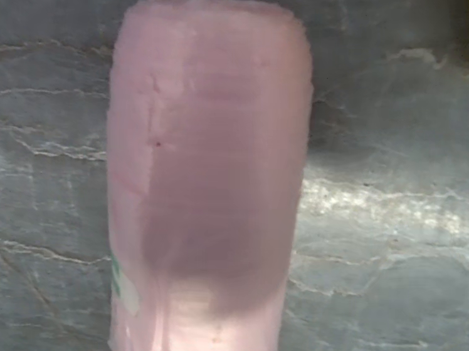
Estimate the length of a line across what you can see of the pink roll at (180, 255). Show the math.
Actual size ≈ 4.4 cm
Opposite edges: (110, 249), (289, 265)
Size in the image = √((289 − 110)² + (265 − 249)²) = 180 px
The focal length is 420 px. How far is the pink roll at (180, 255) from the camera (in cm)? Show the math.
Depth = focal length × actual size / size in the image = 420 × 4.4 / 180 = 10.3 cm
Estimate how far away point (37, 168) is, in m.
0.143
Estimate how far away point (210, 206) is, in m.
0.091
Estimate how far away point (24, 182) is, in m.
0.146
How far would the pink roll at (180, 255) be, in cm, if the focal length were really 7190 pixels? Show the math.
Depth = focal length × actual size / size in the image = 7190 × 4.4 / 180 = 175.8 cm
